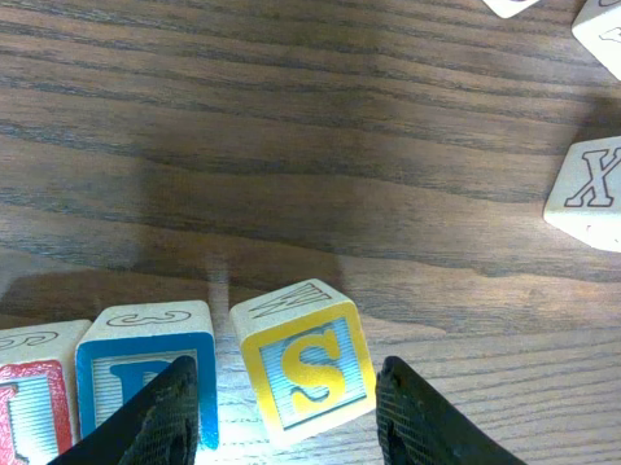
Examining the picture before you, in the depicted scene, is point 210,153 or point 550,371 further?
point 550,371

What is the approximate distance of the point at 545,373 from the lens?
0.524 feet

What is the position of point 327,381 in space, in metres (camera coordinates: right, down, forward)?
(0.004, 0.036, 0.102)

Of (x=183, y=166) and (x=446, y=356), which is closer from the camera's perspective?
(x=183, y=166)

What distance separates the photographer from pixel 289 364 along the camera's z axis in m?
0.100

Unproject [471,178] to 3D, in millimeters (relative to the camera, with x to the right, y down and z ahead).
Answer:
(54, -18, 145)

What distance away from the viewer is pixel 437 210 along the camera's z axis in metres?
0.142

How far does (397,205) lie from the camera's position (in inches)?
5.43

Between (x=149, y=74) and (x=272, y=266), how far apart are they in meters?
0.065

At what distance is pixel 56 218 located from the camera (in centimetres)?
11.0

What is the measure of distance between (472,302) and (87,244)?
0.125 meters

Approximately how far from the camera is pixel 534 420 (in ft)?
0.526

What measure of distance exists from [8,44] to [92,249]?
0.057 meters

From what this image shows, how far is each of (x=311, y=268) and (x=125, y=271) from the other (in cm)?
5.5

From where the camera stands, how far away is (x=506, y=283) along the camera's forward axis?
0.152 m

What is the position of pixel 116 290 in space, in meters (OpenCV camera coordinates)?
(-0.055, 0.016, 0.115)

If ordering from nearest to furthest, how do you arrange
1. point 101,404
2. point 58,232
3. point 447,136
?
point 101,404
point 58,232
point 447,136

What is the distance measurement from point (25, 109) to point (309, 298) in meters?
0.090

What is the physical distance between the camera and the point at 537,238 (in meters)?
0.154

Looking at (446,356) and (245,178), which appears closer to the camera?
(245,178)

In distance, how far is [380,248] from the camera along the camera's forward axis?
13.7cm

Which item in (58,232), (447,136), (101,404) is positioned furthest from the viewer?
(447,136)

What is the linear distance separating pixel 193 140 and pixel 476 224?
97 mm
